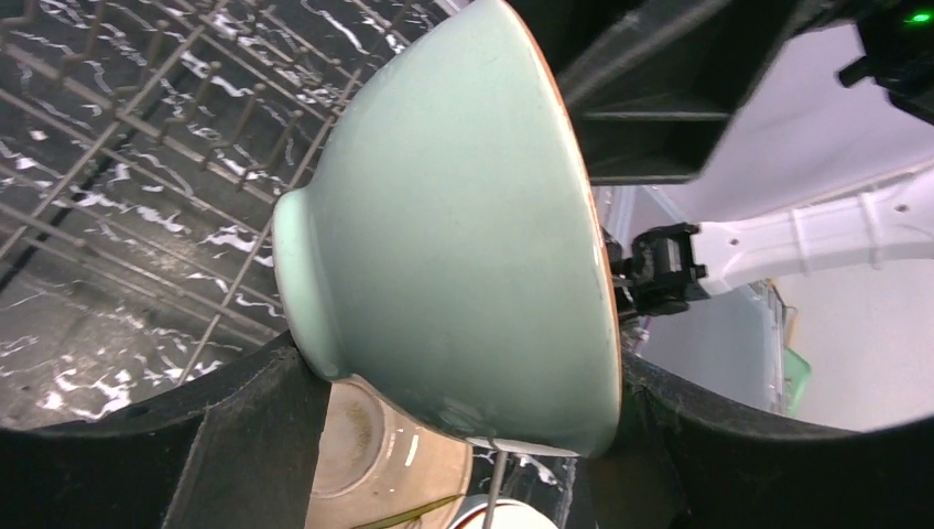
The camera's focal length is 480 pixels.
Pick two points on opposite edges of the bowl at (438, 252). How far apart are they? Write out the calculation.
True size ≈ 8.2 cm
Edges: (390, 62), (486, 445)
Size in pixels = sqrt((486 - 390)^2 + (445 - 62)^2) = 395 px
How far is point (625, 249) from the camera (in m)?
0.675
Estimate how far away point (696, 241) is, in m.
0.472
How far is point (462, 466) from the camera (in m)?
0.260
